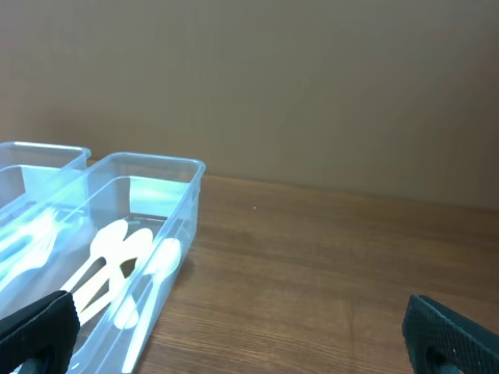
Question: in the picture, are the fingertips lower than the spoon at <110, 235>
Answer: Yes.

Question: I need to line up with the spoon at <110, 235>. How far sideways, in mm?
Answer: Left: 160 mm.

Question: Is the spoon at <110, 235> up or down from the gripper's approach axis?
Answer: Down.

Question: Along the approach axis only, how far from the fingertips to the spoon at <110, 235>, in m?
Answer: About 0.276 m.

